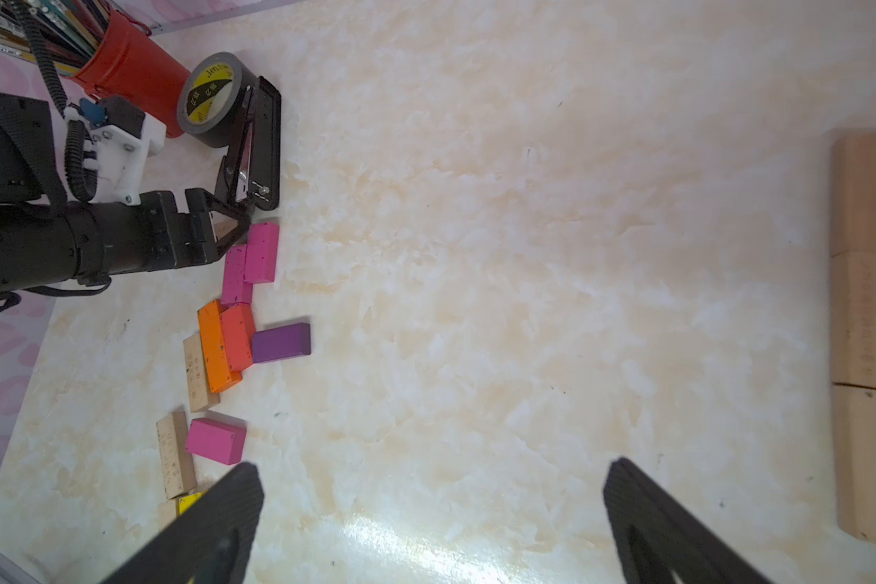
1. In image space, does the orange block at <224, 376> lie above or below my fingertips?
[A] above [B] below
[A] above
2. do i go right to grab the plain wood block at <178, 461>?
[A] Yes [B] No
[B] No
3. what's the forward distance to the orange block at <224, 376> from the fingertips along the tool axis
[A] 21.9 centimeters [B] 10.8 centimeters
[A] 21.9 centimeters
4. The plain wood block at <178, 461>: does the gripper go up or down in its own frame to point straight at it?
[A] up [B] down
[B] down
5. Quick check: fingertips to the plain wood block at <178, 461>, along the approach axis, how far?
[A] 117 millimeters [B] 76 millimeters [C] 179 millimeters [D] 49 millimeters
[C] 179 millimeters
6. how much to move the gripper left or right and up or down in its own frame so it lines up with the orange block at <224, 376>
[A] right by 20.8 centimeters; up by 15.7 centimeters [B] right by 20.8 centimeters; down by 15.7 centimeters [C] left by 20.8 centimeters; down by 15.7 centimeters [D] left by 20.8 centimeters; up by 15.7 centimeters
[C] left by 20.8 centimeters; down by 15.7 centimeters
